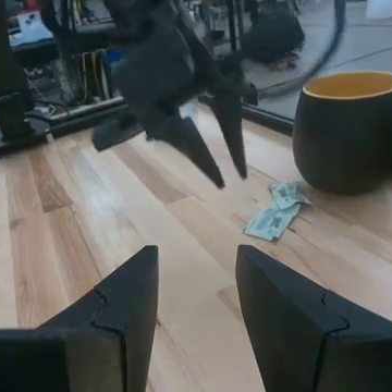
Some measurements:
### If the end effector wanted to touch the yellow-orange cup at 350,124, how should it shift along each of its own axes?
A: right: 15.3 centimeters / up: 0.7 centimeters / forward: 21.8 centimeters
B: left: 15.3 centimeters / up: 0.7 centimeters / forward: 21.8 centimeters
A

